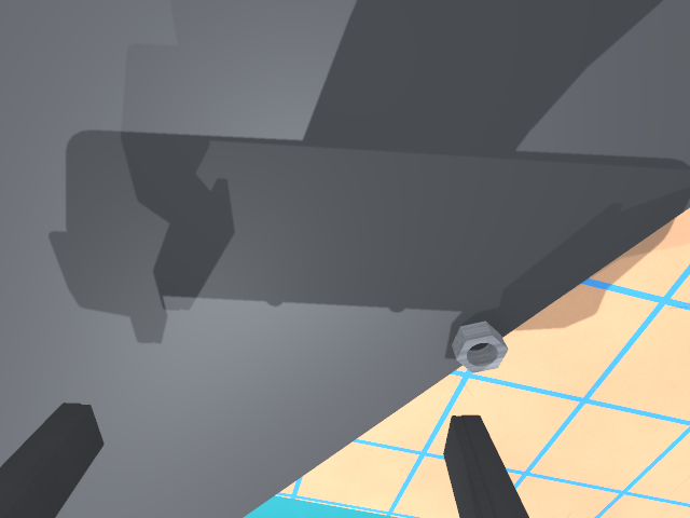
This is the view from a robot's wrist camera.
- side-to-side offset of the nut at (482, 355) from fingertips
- right 6.0 centimetres
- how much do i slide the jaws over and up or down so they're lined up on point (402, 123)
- right 3.1 centimetres, up 7.1 centimetres
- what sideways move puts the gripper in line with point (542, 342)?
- right 7.9 centimetres
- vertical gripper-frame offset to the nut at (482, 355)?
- up 0.5 centimetres
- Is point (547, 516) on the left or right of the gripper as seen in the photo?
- right
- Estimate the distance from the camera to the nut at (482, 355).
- 11.4 centimetres
